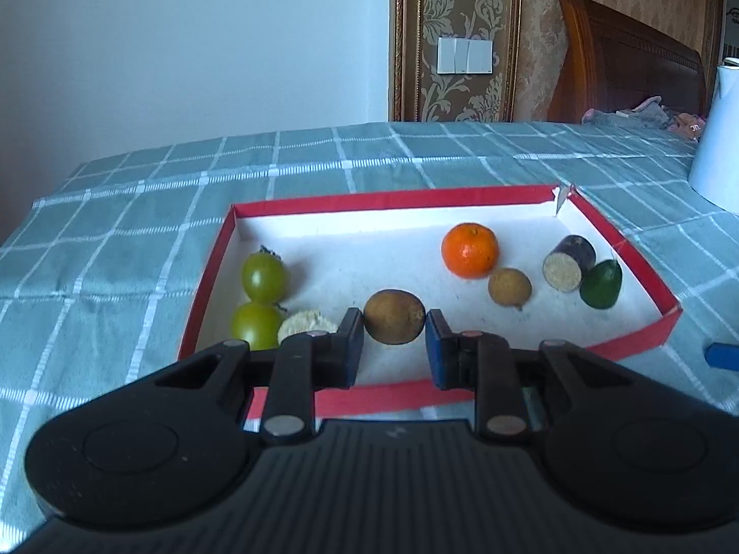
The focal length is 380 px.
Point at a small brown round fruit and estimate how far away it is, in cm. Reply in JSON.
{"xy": [394, 322], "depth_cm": 14.3}
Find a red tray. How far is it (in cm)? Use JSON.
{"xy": [629, 255], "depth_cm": 26.4}
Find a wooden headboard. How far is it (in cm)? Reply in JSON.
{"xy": [626, 65], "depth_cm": 115.8}
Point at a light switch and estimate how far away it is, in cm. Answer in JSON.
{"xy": [463, 55], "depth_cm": 84.7}
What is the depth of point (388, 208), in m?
0.327
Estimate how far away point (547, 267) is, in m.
0.270
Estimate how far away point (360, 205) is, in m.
0.322
